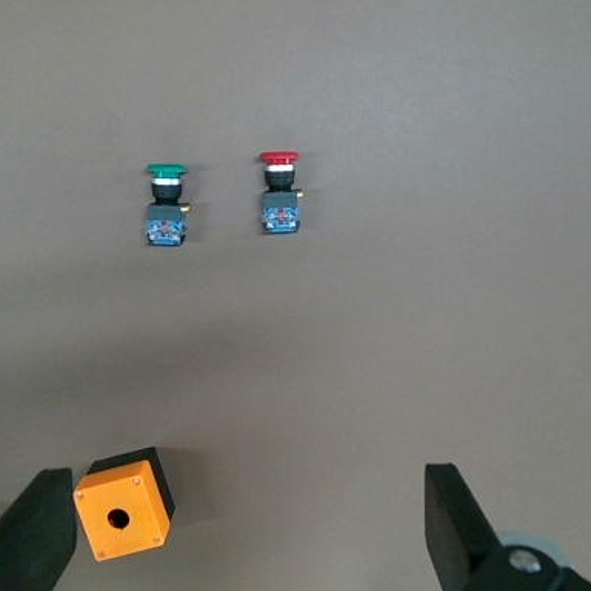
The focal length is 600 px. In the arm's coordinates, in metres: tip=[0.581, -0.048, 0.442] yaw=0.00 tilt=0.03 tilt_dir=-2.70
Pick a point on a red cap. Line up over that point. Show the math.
Red cap: at (274, 157)
Spot straight below the gripper: (287, 260)
Gap right in the image ≈ -0.010 m
Gap up in the image ≈ 0.103 m
Image right, in the arm's axes = (cos(yaw), sin(yaw)) = (cos(0.00), sin(0.00)) = (1.000, 0.000)
Image up, in the arm's axes = (-sin(yaw), cos(yaw)) = (0.000, 1.000)
Move = gap right × image right + gap up × image up = -0.010 × (1.000, 0.000) + 0.103 × (0.000, 1.000) = (-0.010, 0.103) m
Goal = tip + move = (0.581, -0.048) + (-0.010, 0.103) = (0.571, 0.055) m
Length of the move = √((-0.010)² + 0.103²) = 0.103 m
Lined up before moving (within 0.02 m)? 0.103 ≥ 0.02, so no
